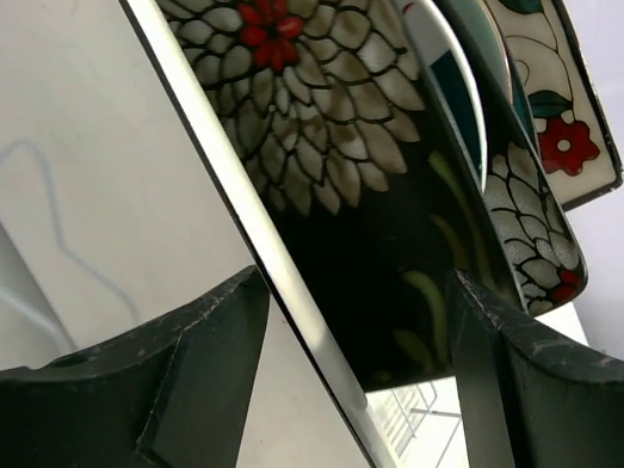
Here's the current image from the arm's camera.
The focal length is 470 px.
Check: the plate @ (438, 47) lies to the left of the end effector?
Nope
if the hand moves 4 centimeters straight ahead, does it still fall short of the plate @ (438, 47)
Yep
